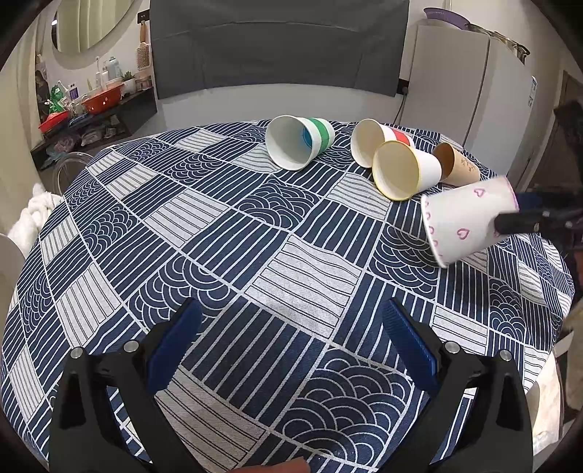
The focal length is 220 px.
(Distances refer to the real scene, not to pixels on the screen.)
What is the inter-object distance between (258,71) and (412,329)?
1021mm

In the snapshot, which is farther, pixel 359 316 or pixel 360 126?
pixel 360 126

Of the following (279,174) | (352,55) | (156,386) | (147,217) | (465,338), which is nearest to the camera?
(156,386)

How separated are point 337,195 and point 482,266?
0.203m

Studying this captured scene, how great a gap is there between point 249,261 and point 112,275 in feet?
0.447

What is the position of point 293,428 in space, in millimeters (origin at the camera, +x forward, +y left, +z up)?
(100, -2, -117)

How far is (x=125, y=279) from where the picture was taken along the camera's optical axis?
0.161 meters

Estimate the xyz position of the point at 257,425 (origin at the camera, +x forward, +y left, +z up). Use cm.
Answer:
(10.0, 2.1, -11.5)

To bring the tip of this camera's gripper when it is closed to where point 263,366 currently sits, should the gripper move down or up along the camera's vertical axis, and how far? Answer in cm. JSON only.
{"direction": "down", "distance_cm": 4.9}

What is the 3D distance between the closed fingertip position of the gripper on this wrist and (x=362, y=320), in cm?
6.5

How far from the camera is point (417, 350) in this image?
0.234 feet

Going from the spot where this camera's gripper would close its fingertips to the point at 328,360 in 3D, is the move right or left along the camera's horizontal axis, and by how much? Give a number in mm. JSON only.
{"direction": "right", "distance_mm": 25}

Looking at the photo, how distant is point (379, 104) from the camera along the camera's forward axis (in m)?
0.935

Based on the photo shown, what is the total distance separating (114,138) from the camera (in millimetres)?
587

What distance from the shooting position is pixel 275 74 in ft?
2.549

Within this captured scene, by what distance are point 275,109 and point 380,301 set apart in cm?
98.6

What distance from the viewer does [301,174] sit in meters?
0.285

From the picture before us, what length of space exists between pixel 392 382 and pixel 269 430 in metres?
0.088

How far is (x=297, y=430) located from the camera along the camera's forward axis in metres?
0.099

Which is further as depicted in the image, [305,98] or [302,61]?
[305,98]

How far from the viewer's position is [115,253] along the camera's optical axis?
0.580 feet

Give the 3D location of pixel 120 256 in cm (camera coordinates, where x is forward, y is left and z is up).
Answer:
(17.6, 16.9, -1.8)

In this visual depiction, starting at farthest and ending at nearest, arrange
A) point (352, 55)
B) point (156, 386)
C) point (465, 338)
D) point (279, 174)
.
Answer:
point (352, 55) > point (279, 174) > point (465, 338) > point (156, 386)

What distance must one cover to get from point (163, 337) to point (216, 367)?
71 millimetres

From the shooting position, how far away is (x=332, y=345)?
140 mm

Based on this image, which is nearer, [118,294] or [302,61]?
[118,294]

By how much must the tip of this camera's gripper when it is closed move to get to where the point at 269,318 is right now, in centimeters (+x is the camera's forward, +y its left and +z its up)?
(2.3, 1.5, -2.3)
